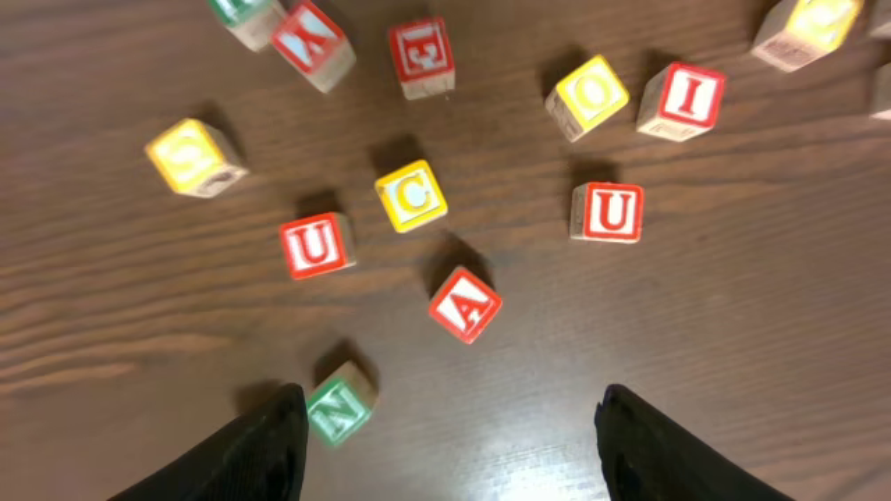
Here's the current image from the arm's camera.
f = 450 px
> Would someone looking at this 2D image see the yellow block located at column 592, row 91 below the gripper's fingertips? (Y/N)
N.
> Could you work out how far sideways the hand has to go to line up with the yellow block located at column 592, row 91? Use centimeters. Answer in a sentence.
The left/right displacement of the yellow block located at column 592, row 91 relative to the tool tip is 7.6 cm right.
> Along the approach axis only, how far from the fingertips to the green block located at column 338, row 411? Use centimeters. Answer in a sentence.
The gripper's remaining advance to be level with the green block located at column 338, row 411 is 10.9 cm.
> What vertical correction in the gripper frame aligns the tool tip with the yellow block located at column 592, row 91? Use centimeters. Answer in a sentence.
The up/down offset of the yellow block located at column 592, row 91 from the tool axis, in the gripper frame, is 4.4 cm up.
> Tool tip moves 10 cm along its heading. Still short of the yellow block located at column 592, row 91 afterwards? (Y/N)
Y
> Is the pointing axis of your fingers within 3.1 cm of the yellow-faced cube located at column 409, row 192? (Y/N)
Y
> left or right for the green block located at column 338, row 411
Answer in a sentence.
The side of the gripper that the green block located at column 338, row 411 is on is the left.
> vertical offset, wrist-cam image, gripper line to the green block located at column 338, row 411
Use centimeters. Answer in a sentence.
Viewed through the wrist-mounted camera, the green block located at column 338, row 411 is displaced vertically from the gripper's boresight by 11.1 cm down.
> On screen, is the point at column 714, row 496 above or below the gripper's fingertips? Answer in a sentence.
The point at column 714, row 496 appears below the gripper's fingertips in the picture.
